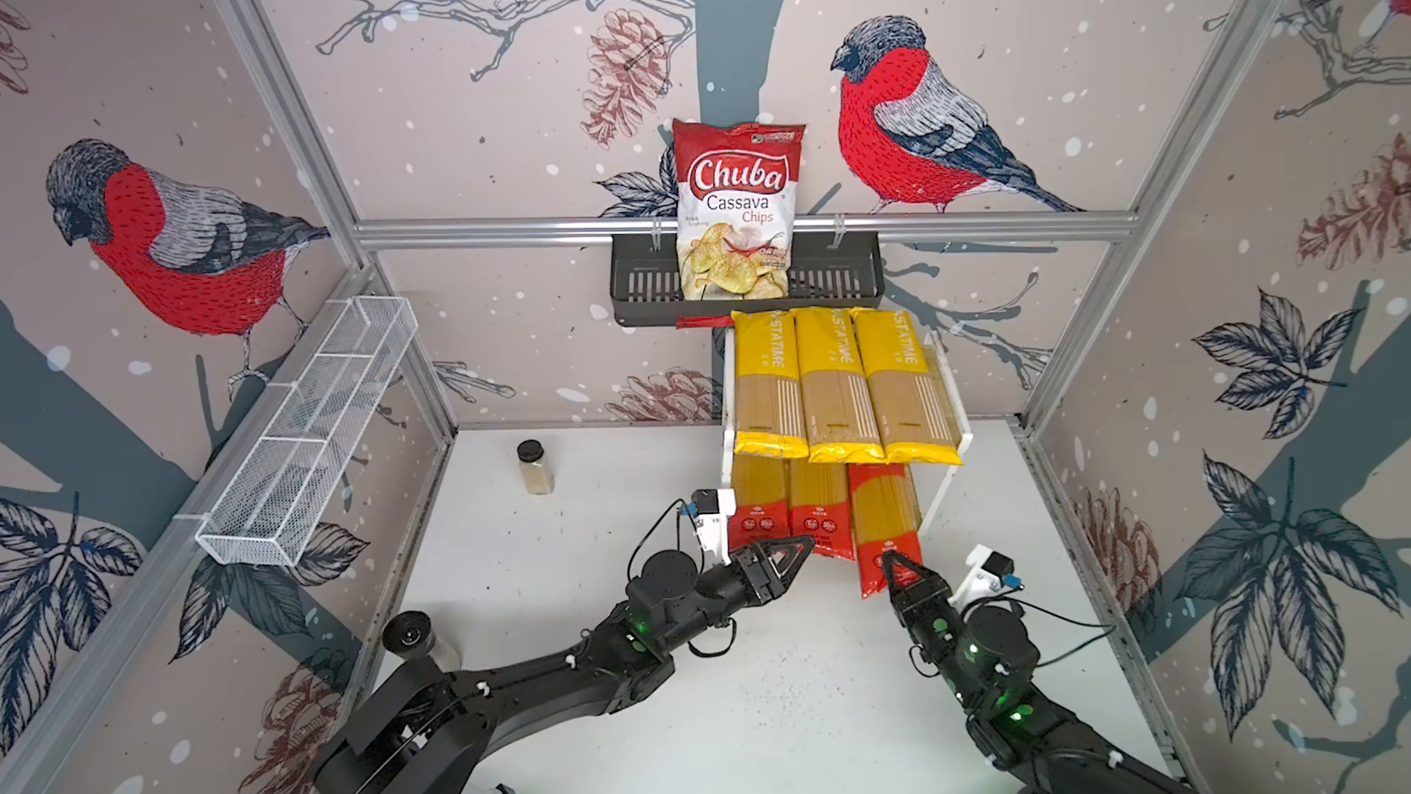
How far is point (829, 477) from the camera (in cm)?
90.6
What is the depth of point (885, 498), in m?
0.865
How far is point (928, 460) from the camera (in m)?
0.711
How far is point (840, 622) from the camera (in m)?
0.951
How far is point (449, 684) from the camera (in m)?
0.475
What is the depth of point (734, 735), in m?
0.863
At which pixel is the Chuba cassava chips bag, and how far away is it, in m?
(726, 256), 0.890 m
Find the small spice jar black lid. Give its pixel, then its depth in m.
(538, 476), 1.089 m
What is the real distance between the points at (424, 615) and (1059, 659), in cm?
75.6
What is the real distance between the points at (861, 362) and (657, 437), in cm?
53.4
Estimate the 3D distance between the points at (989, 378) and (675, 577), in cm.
89.0
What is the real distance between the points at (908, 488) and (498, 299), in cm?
75.2
